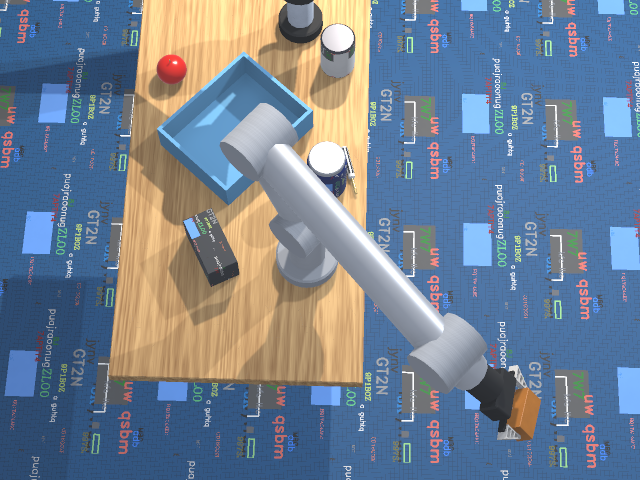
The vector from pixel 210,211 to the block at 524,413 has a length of 75 centimeters.
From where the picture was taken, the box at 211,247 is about 272 centimeters away.
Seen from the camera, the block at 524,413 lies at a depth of 250 centimeters.
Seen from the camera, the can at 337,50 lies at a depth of 285 centimeters.
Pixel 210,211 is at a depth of 275 centimeters.
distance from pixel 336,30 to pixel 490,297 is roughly 106 centimeters
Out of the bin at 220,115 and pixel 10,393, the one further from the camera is pixel 10,393.
